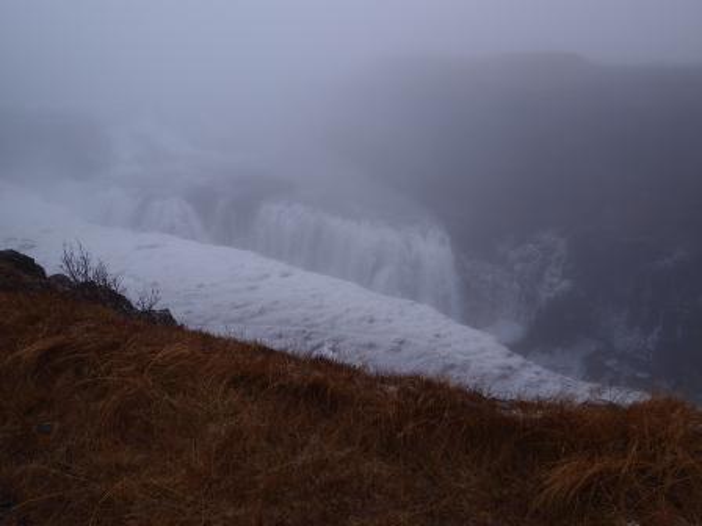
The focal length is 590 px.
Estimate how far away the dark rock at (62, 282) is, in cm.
877.0
